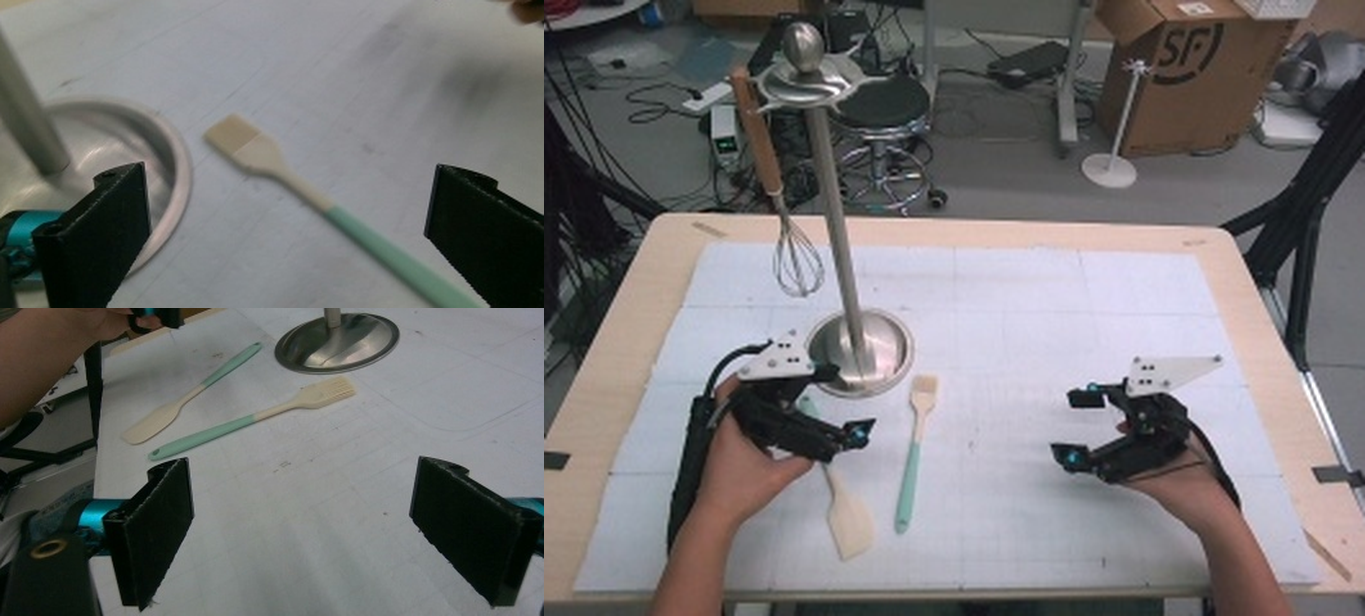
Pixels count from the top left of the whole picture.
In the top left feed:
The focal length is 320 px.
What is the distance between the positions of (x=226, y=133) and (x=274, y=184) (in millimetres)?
49

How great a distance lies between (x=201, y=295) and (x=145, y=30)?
9.75 inches

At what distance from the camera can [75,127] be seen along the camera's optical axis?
0.683ft

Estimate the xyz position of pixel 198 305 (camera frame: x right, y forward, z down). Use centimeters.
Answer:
(-3.6, 15.5, 7.4)

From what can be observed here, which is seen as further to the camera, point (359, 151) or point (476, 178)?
point (359, 151)

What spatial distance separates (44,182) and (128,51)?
143mm

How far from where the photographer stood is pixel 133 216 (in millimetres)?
85

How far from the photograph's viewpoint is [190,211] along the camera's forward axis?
18.7 centimetres

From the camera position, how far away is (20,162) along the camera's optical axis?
184 millimetres

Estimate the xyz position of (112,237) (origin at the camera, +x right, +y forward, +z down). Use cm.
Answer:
(-3.8, 7.5, 2.0)

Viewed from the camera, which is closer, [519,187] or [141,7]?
[519,187]

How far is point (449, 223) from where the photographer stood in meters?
0.090

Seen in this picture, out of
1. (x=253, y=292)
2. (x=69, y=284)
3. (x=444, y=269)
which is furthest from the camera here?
(x=444, y=269)

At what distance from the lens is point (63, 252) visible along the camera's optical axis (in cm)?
5.9

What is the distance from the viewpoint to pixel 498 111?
0.300 metres

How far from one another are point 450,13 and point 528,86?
14.1 cm

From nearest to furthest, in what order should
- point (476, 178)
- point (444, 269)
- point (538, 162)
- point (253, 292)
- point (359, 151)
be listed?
point (476, 178)
point (253, 292)
point (444, 269)
point (359, 151)
point (538, 162)

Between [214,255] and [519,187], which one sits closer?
[214,255]

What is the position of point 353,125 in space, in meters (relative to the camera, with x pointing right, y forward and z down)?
(0.064, 0.258, -0.023)

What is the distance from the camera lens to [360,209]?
8.14 inches

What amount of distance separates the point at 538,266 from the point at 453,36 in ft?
1.266

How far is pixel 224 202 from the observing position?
0.195 metres

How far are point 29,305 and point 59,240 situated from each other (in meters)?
0.111
